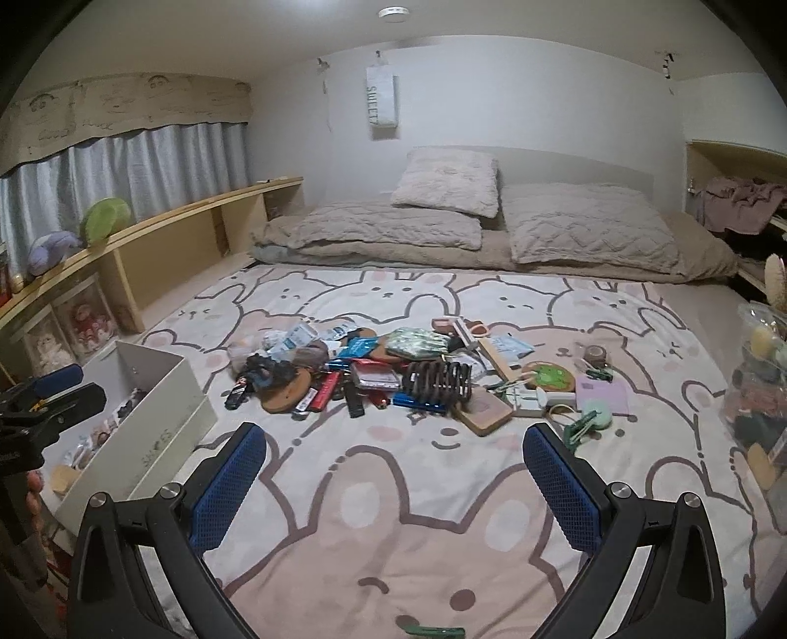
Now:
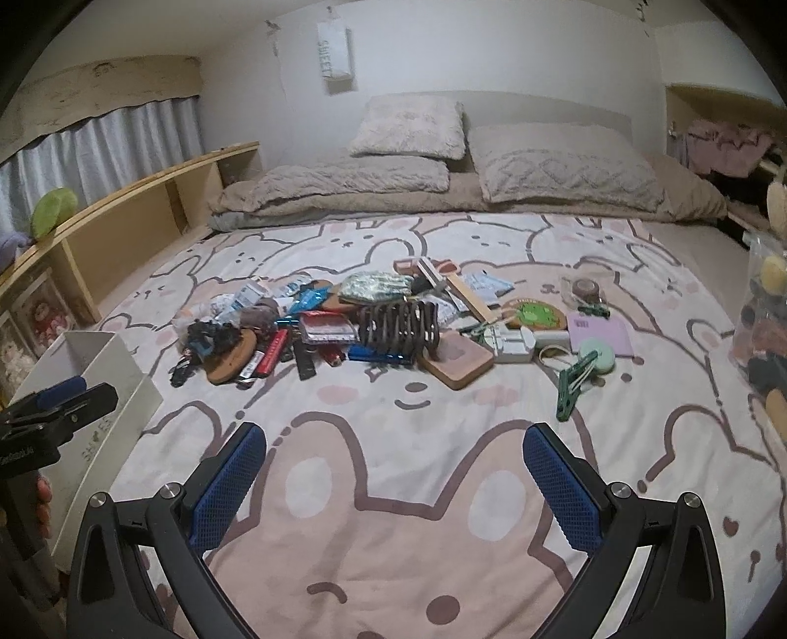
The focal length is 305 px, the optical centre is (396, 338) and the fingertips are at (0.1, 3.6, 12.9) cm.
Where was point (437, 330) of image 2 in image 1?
[469, 386]
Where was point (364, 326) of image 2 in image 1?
[408, 377]
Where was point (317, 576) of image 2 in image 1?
[367, 572]
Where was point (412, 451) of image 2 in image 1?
[444, 481]
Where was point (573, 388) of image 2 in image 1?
[574, 440]
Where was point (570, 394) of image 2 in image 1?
[571, 445]
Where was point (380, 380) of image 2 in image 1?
[420, 424]
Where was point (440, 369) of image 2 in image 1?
[469, 419]
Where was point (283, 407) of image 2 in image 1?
[337, 439]
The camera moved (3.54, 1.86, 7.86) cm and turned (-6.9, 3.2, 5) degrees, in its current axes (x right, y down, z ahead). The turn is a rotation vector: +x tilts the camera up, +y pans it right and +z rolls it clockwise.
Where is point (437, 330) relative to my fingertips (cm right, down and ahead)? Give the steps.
Same point in image 1: (469, 386)
Lens distortion: too large to triangulate
Depth ≈ 33.2 cm
Right of the camera = (x − centre x) × depth / focal length = (437 − 396) × 33.2 / 305 = 4.5 cm
Down from the camera = (y − centre y) × depth / focal length = (330 − 338) × 33.2 / 305 = -0.9 cm
Offset = (right, down, depth) − fingertips = (4.5, -0.9, 33.2) − (0.1, 3.6, 12.9) = (4.4, -4.5, 20.3) cm
Between the fingers? no
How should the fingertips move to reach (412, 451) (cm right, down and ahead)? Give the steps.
Same point in image 1: (444, 481)
Lens distortion: too large to triangulate
Depth ≈ 26.1 cm
Right of the camera ≈ 1.4 cm
Down from the camera ≈ 10.1 cm
Offset = (right, down, depth) − fingertips = (1.4, 10.1, 26.1) − (0.1, 3.6, 12.9) = (1.3, 6.5, 13.2) cm
Between the fingers? no
